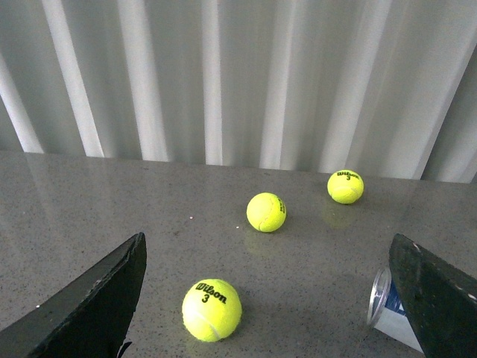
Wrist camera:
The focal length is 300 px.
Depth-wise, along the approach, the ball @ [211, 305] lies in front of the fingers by 5.4 in.
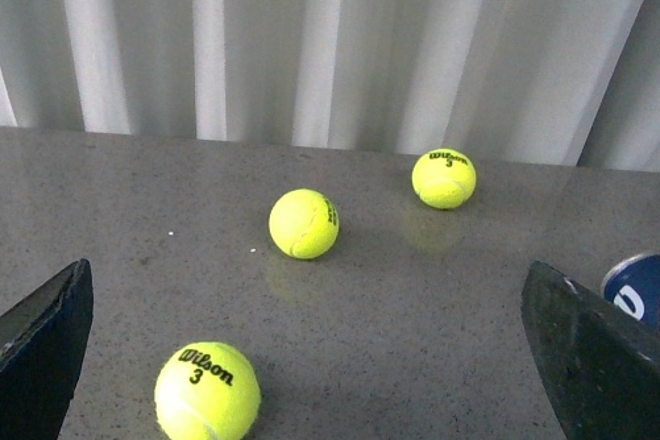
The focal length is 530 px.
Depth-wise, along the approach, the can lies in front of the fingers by 6.6 in.
